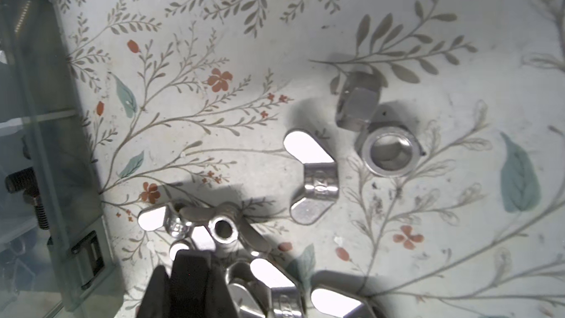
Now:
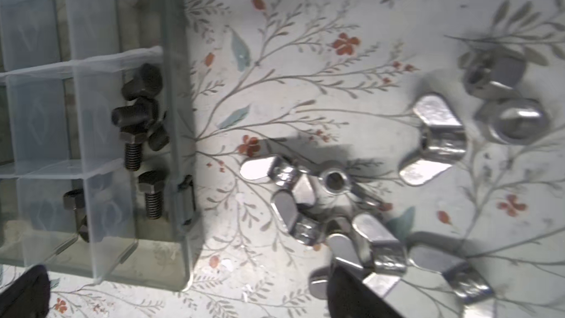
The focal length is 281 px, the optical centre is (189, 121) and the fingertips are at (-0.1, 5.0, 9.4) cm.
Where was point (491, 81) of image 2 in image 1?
[348, 115]
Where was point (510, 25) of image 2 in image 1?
[374, 42]
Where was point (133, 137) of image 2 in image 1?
[34, 200]
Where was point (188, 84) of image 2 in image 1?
[85, 136]
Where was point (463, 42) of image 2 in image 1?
[331, 66]
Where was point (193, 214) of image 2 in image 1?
[96, 274]
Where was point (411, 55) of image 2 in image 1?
[283, 85]
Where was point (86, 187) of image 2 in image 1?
out of view
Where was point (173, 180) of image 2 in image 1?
[59, 247]
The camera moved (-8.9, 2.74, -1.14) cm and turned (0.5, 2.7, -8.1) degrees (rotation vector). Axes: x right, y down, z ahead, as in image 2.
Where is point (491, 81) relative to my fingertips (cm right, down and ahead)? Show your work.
In image 1: (348, 115)
Lens distortion: small
Corrected for the turn = (348, 115) rotated by (-0.5, -2.7, 8.1) degrees = (330, 139)
Parallax in x = 330 - 491 = -161 px
Pixels from centre = 330 - 189 = 141 px
Depth = (focal length * move right - pixels from centre * move ahead) / parallax = (281 * (-8.9) - 141 * (-1.14)) / (-161) = (-2500.9 - (-160.74)) / (-161) = -2340.16 / (-161) = 14.5 cm
Right of the camera ~ 15.7 cm
Down from the camera ~ -1.9 cm
From the fingertips = (right, down, depth) - fingertips = (15.7, -1.9, 14.5) - (-0.1, 5.0, 9.4) = (15.8, -6.9, 5.1) cm
Between the fingers? no
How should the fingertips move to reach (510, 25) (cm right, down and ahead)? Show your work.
In image 1: (374, 42)
Lens distortion: small
Corrected for the turn = (374, 42) rotated by (-0.5, -2.7, 8.1) degrees = (364, 72)
Parallax in x = 364 - 510 = -146 px
Pixels from centre = 364 - 189 = 175 px
Depth = (focal length * move right - pixels from centre * move ahead) / parallax = (281 * (-8.9) - 175 * (-1.14)) / (-146) = (-2500.9 - (-199.5)) / (-146) = -2301.4 / (-146) = 15.8 cm
Right of the camera ~ 18.2 cm
Down from the camera ~ -5.1 cm
From the fingertips = (right, down, depth) - fingertips = (18.2, -5.1, 15.8) - (-0.1, 5.0, 9.4) = (18.3, -10.1, 6.4) cm
Between the fingers? no
